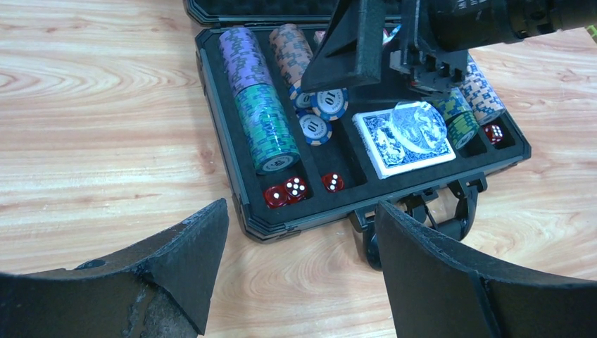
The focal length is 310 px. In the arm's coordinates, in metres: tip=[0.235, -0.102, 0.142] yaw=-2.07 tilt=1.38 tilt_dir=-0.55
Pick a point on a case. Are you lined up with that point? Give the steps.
Case: pixel (270, 224)
Spot straight below the gripper: (264, 262)
Gap right in the picture ≈ -0.003 m
Gap up in the picture ≈ 0.016 m
Picture right, in the arm's axes = (cos(yaw), sin(yaw)) = (cos(-2.07), sin(-2.07)) = (-0.479, -0.878)
Picture up, in the arm's axes = (-sin(yaw), cos(yaw)) = (0.878, -0.479)
Move = gap right × picture right + gap up × picture up = -0.003 × (-0.479, -0.878) + 0.016 × (0.878, -0.479) = (0.015, -0.005) m
Target = tip + move = (0.235, -0.102) + (0.015, -0.005) = (0.250, -0.107) m
Distance to move = √(0.015² + (-0.005)²) = 0.016 m
Lined up (within 0.02 m)? 0.016 < 0.02, so yes
